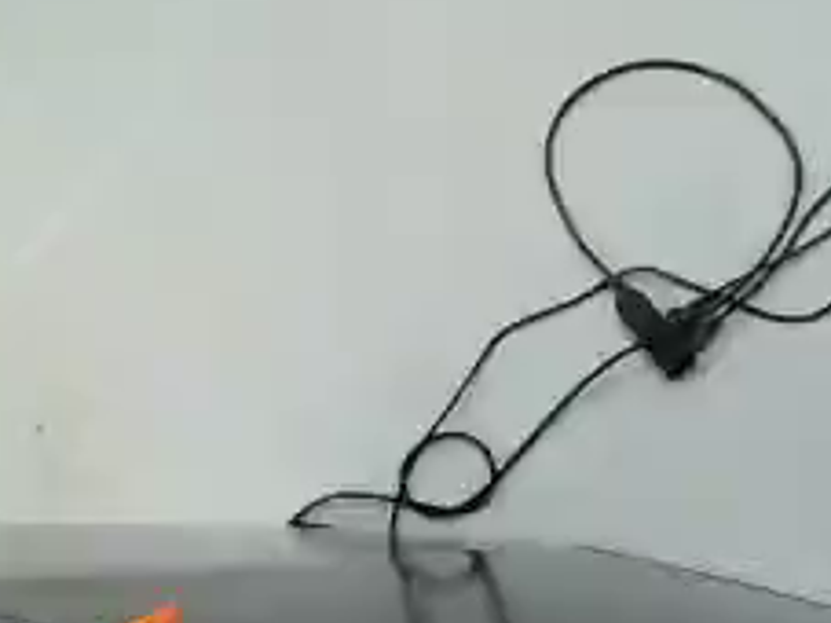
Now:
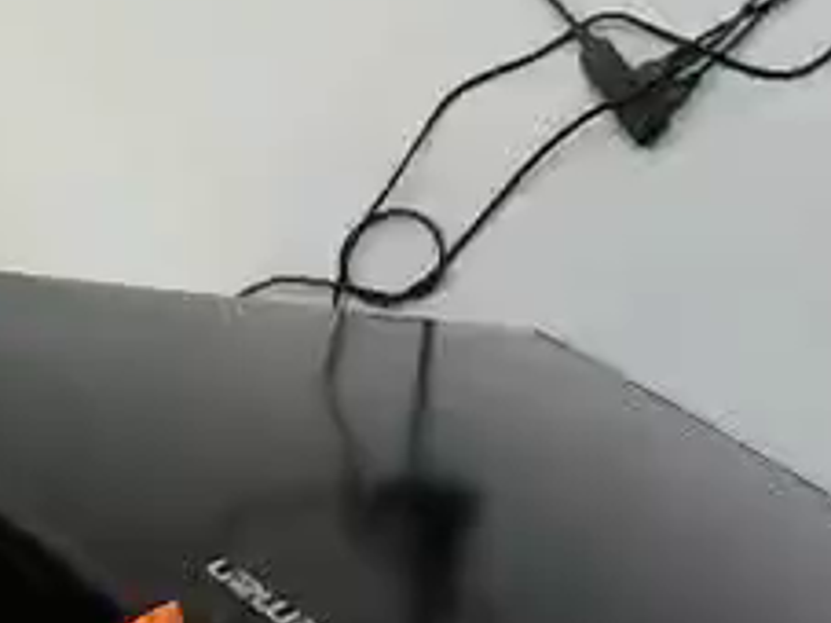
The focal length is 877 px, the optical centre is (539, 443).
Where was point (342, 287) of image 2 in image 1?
[402, 502]
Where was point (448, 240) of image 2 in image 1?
[499, 459]
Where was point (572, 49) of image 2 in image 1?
[608, 296]
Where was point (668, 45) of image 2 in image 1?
[692, 294]
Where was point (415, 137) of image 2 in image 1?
[468, 370]
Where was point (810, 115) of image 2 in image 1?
[822, 355]
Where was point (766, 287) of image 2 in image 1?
[791, 506]
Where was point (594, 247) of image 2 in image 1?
[632, 468]
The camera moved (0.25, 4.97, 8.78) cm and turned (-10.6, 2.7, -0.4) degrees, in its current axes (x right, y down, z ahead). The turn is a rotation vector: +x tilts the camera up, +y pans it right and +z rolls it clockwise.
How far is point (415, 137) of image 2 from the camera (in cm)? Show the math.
In image 1: (468, 370)
Lens distortion: small
With the camera's turn undone = (468, 370) rotated by (10.6, -2.7, 0.4) degrees = (424, 201)
Disparity in y = 201 - 137 = 64 px
Pixels from centre = 201 - 443 = -242 px
Depth = (focal length · move down - pixels from centre · move ahead) / disparity = (877 · 4.97 - (-242) · 8.78) / 64 = (4358.69 - (-2124.76)) / 64 = 6483.45 / 64 = 101.3 cm
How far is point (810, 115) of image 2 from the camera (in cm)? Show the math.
In image 1: (822, 355)
Lens distortion: small
With the camera's turn undone = (822, 355) rotated by (10.6, -2.7, 0.4) degrees = (787, 190)
Disparity in y = 190 - 115 = 75 px
Pixels from centre = 190 - 443 = -253 px
Depth = (focal length · move down - pixels from centre · move ahead) / disparity = (877 · 4.97 - (-253) · 8.78) / 75 = (4358.69 - (-2221.34)) / 75 = 6580.03 / 75 = 87.7 cm
